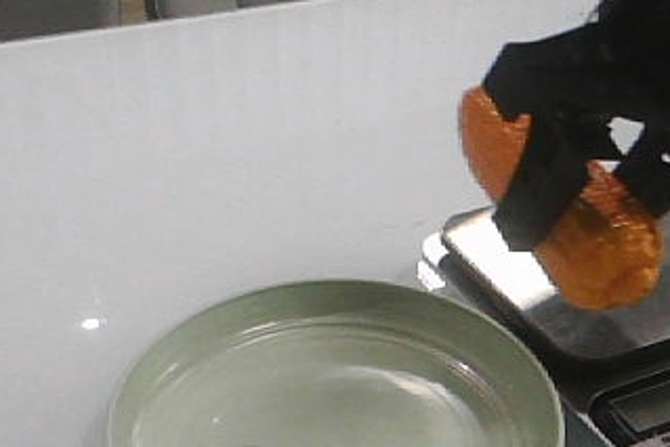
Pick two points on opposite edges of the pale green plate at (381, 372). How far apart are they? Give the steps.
Physical size ≈ 19.4 cm
Edge pixels: (115, 403), (561, 436)
Size in the image = √((561 − 115)² + (436 − 403)²) = 447 px
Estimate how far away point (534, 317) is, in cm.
49.1
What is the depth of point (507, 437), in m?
0.461
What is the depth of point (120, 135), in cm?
72.5
